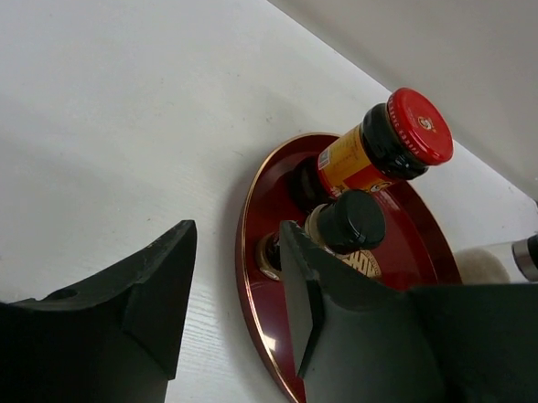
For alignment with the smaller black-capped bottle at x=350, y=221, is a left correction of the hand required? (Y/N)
N

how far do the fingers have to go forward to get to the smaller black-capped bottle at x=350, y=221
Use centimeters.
4.2cm

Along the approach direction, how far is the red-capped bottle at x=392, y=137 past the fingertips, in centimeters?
11.0cm

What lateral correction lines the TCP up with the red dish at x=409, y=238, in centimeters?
20.1cm to the right

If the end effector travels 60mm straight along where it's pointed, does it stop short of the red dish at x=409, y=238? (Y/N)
Y

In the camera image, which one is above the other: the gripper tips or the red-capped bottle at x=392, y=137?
the red-capped bottle at x=392, y=137

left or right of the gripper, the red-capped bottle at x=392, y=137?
right

